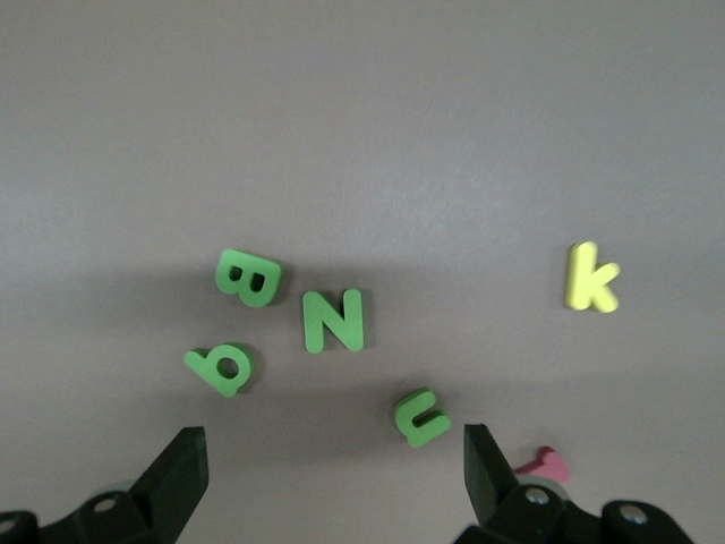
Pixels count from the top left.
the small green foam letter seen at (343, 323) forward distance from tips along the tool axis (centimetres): 6.1
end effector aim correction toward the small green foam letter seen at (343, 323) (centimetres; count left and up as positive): [-0.1, 2.8]
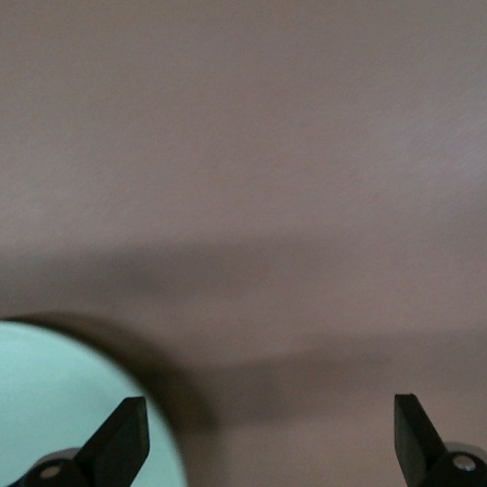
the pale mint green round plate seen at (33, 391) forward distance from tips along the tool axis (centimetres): 7.3
